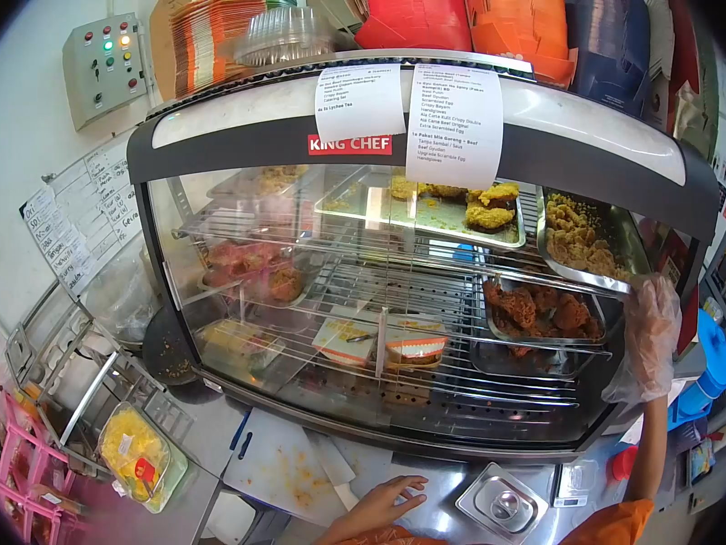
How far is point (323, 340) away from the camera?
497 millimetres

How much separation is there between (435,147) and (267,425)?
2.099 feet

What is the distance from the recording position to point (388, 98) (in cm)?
20.1

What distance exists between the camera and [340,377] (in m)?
0.559

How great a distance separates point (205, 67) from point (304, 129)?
178 millimetres

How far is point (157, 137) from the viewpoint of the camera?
291 mm

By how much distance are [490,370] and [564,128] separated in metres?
0.451

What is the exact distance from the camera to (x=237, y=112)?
0.250 m

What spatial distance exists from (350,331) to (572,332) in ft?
1.344

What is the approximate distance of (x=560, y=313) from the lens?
15.11 inches

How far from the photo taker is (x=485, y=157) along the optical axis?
19.9 centimetres

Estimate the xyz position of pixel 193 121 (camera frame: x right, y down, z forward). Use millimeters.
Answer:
(-216, -194, 269)

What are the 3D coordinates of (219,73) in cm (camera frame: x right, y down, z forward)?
(-17.4, -24.4, 24.1)

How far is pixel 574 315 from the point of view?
36.8cm

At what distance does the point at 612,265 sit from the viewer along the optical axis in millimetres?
258

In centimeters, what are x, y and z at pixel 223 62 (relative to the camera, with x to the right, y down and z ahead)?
(-16.9, -25.8, 23.5)

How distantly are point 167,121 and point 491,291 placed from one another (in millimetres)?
571
